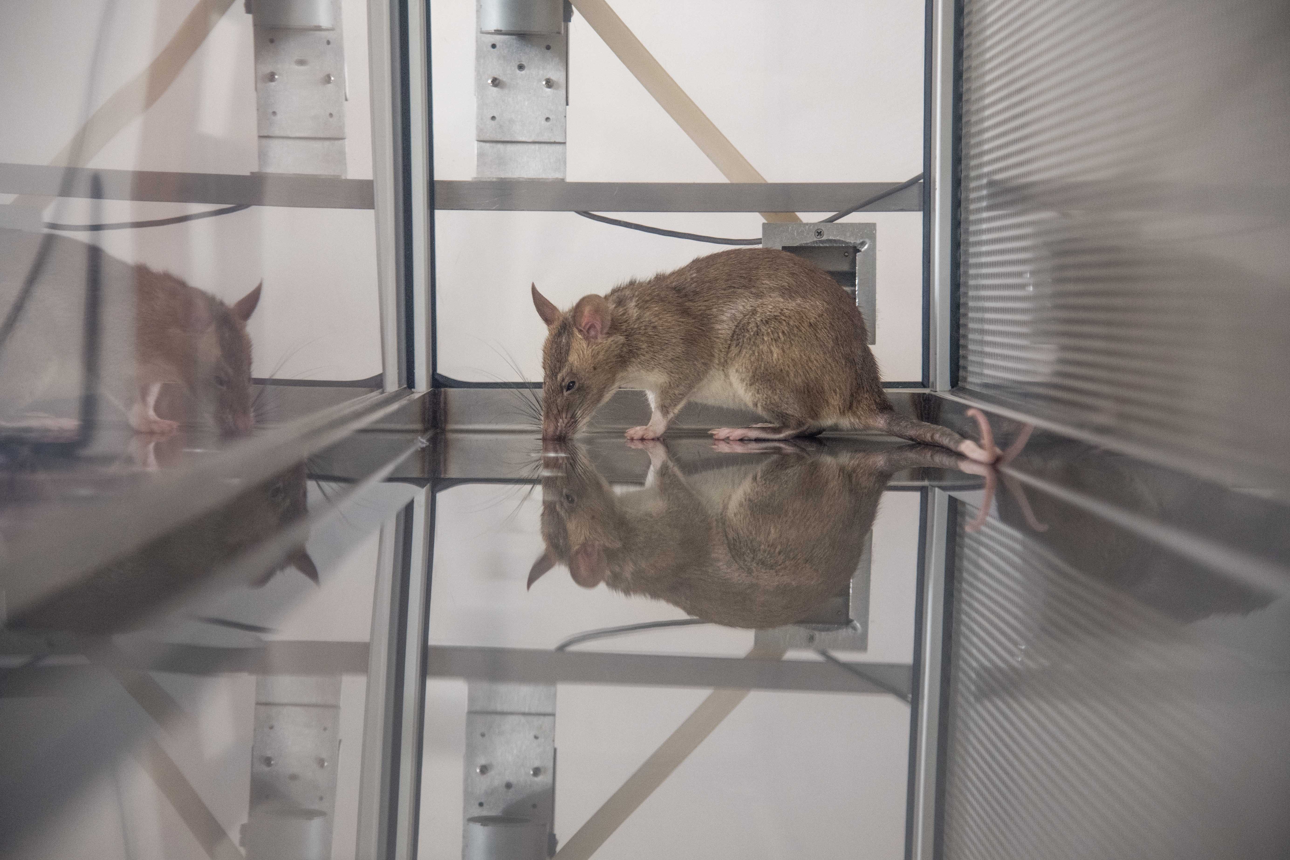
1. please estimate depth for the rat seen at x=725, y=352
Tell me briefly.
The camera is separated from the rat seen at x=725, y=352 by 0.906 m.
